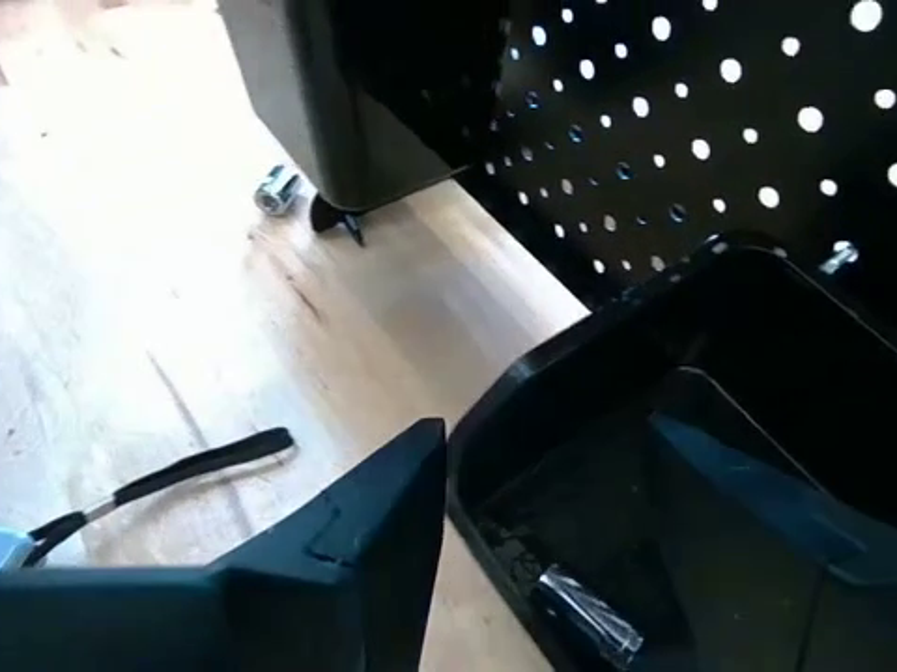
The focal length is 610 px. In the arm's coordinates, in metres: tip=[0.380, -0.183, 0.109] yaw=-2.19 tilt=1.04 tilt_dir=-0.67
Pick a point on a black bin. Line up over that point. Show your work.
Black bin: pixel (705, 448)
Spot straight below the gripper: (515, 554)
Offset right in the image ≈ 0.019 m
Offset up in the image ≈ -0.011 m (measured parallel to the ground, though from here the point appears above the landing spot)
Image right, in the arm's axes = (cos(yaw), sin(yaw)) = (cos(-2.19), sin(-2.19)) = (-0.580, -0.814)
Image up, in the arm's axes = (-sin(yaw), cos(yaw)) = (0.814, -0.580)
Move = offset right · image right + offset up · image up = 0.019 · (-0.580, -0.814) + (-0.011) · (0.814, -0.580) = (-0.020, -0.009) m
Goal = tip + move = (0.380, -0.183) + (-0.020, -0.009) = (0.360, -0.192) m
Distance to move = √((-0.020)² + (-0.009)²) = 0.022 m
Lined up before moving (within 0.02 m)? 0.022 ≥ 0.02, so no
